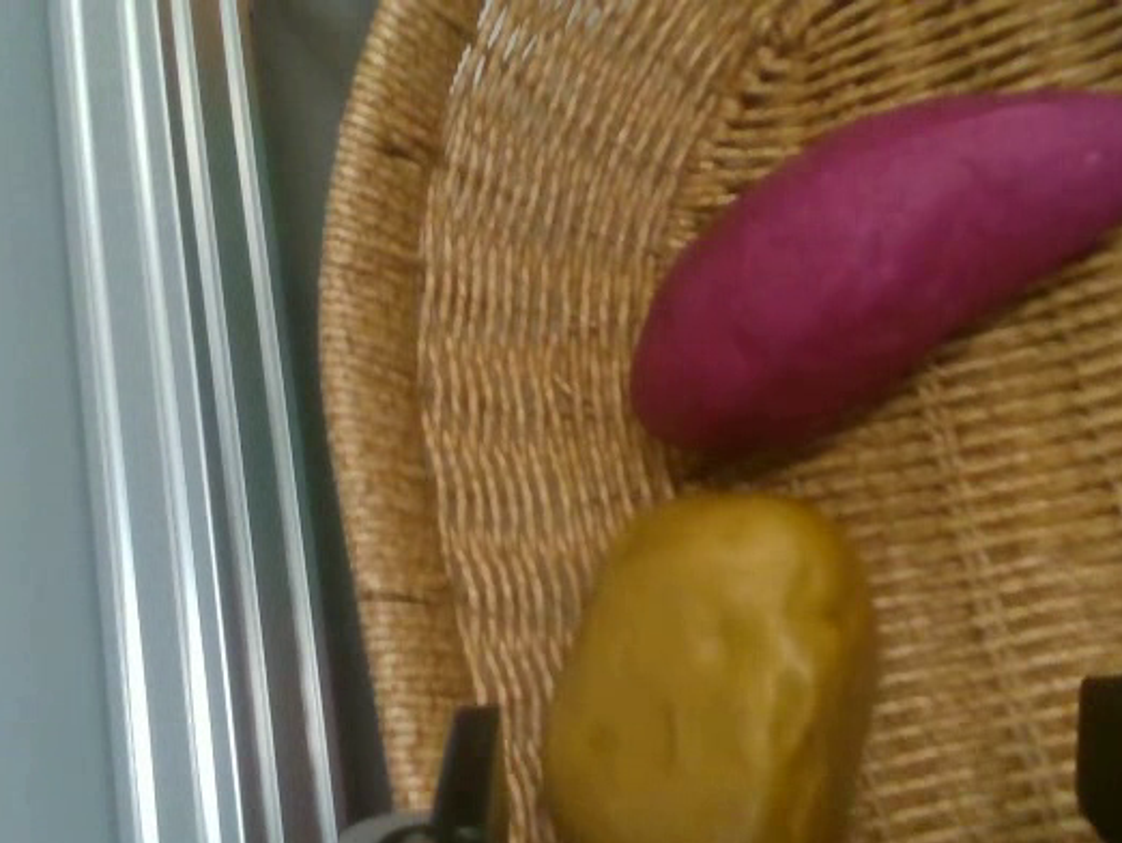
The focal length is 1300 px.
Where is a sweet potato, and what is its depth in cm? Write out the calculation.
Pixel: (890, 256)
Opposite edges: (641, 418), (1097, 92)
Size in the image = √((1097 − 641)² + (418 − 92)²) = 561 px
Physical size ≈ 10.5 cm
Distance from the camera = focal length × physical size / size in the image = 1300 × 10.5 / 561 = 24.3 cm
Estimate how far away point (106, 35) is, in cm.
54.3
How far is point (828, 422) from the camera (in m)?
0.270
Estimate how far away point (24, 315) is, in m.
0.512
